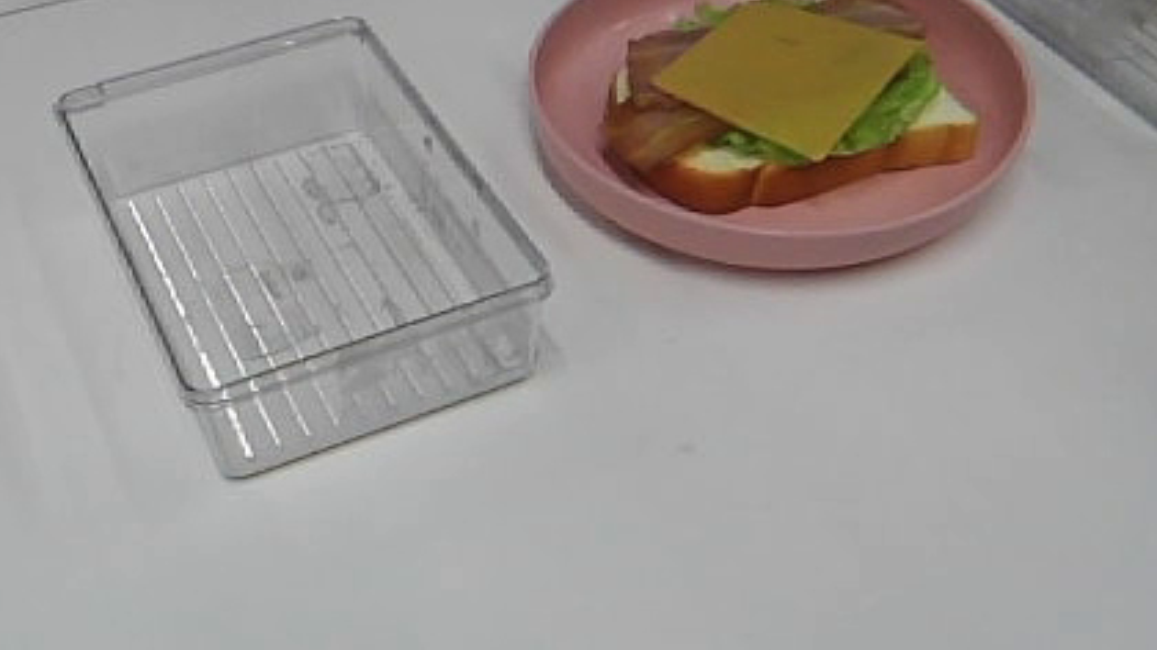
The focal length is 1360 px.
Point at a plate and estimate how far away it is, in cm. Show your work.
Location: (891, 213)
Edge pixels: (533, 107), (1031, 107)
Span in pixels = 1031 - 533 = 498 px
Physical span ≈ 20.4 cm
Distance = focal length · physical span / span in pixels = 1360 · 20.4 / 498 = 55.7 cm
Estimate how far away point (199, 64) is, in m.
0.559
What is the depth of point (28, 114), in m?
0.623
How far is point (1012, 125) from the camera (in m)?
0.557
